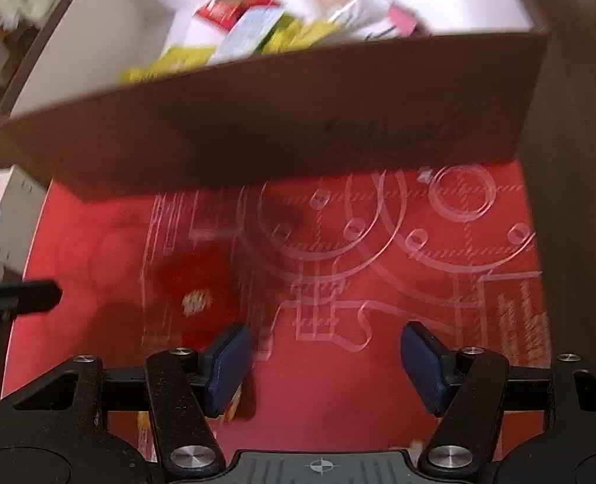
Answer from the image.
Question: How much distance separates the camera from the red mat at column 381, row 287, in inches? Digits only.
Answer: 10.4

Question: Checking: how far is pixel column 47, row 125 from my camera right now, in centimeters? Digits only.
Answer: 23.9

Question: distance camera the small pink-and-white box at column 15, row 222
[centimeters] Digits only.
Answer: 91.3

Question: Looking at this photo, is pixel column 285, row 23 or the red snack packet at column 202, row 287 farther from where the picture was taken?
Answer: pixel column 285, row 23

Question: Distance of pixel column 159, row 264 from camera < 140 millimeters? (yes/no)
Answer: No.

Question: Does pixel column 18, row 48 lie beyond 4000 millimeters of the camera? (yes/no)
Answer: No.

